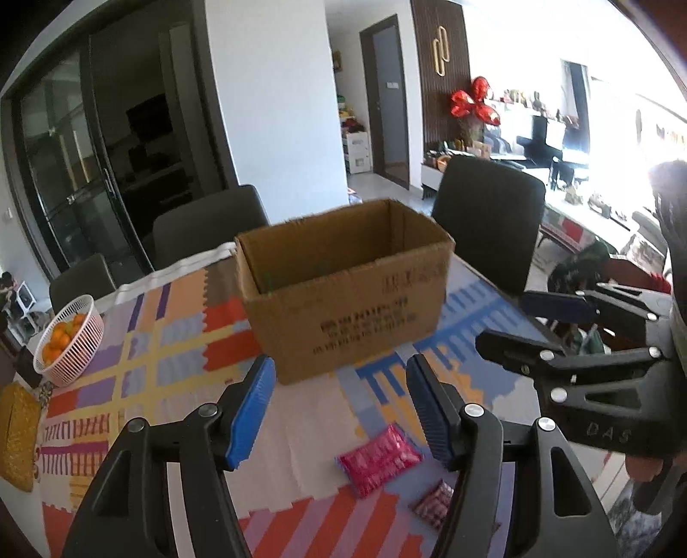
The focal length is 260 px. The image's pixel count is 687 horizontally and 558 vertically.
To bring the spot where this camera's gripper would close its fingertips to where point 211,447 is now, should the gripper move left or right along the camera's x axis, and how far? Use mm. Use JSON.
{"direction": "left", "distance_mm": 39}

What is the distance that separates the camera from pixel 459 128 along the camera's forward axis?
2.160m

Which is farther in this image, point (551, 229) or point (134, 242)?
point (551, 229)

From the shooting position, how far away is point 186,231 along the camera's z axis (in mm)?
691

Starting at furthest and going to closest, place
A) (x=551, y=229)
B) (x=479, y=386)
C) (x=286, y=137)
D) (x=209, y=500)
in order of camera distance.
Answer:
(x=551, y=229), (x=286, y=137), (x=479, y=386), (x=209, y=500)

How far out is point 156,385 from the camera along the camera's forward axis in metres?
0.330

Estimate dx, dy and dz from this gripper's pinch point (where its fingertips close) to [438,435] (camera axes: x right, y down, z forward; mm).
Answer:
(33, 14, -55)

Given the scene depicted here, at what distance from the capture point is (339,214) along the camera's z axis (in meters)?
0.359

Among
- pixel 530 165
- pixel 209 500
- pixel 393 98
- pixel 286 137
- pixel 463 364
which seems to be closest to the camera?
pixel 209 500

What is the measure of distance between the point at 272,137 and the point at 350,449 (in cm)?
136.6

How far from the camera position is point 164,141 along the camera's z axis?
7.880ft

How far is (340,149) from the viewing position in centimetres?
132.2

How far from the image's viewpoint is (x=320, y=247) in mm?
379

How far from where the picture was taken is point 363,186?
3047 millimetres

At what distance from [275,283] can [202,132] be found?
4.230 feet

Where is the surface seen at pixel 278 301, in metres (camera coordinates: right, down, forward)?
(-0.056, 0.009, 0.235)

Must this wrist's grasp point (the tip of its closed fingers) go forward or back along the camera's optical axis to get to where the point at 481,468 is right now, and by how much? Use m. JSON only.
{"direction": "back", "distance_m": 0.079}

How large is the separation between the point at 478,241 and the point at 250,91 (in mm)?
1217

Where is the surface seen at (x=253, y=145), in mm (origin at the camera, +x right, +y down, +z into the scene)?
(-441, -745, 1141)

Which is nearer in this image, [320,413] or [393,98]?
[320,413]

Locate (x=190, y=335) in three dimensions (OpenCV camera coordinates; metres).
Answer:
(-0.267, 0.077, 0.412)

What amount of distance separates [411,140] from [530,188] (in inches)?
87.14

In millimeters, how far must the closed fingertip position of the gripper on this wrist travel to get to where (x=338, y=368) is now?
217

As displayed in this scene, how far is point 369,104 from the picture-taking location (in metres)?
2.823

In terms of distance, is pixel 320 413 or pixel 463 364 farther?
pixel 463 364

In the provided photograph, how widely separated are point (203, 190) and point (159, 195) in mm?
1923

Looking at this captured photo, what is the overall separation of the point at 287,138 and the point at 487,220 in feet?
3.440
